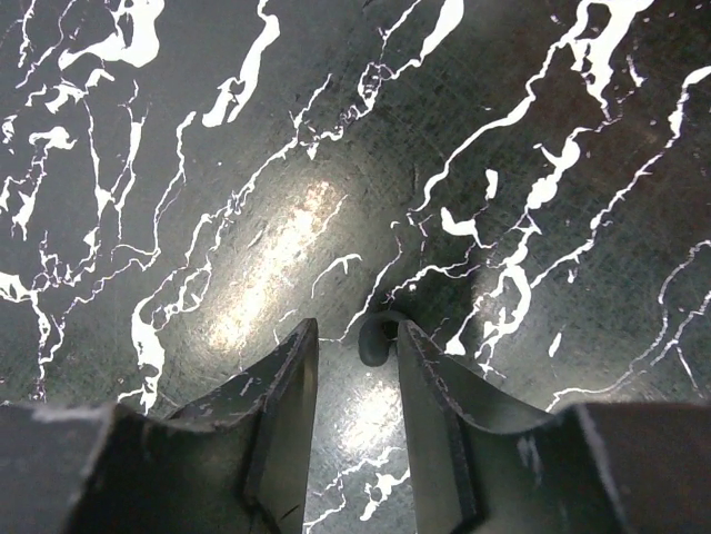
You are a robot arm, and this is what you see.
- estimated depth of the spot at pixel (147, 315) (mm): 202
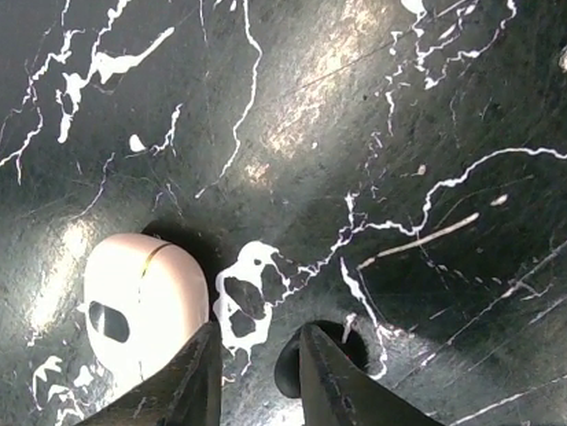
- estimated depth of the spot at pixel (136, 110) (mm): 176
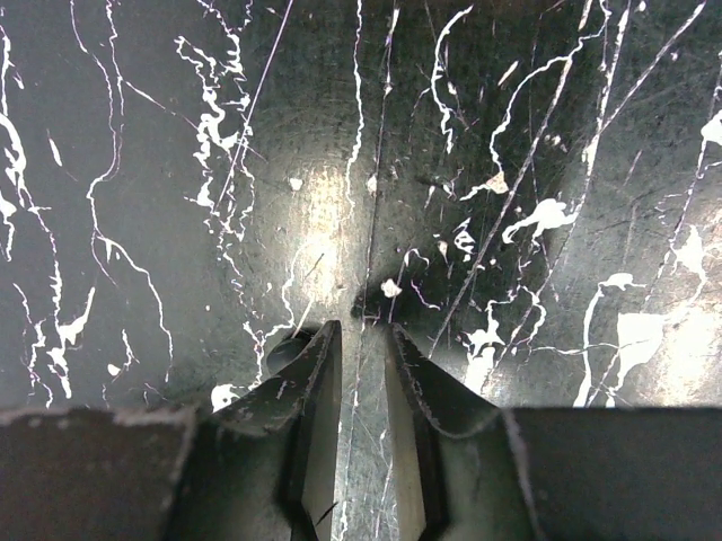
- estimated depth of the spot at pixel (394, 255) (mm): 151
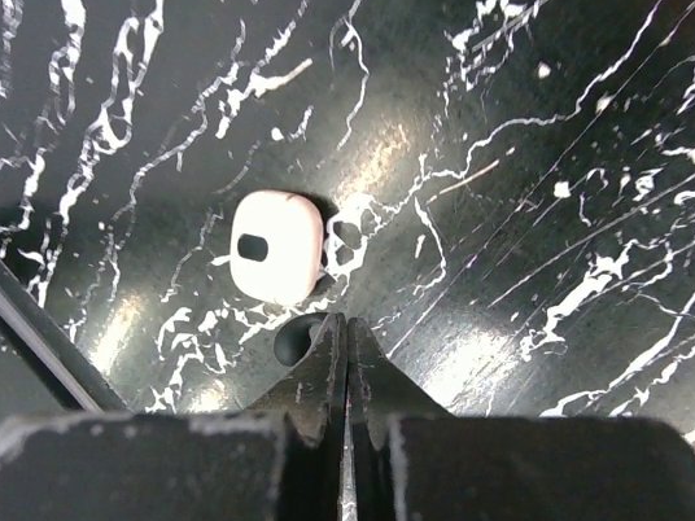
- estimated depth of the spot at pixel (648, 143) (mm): 193
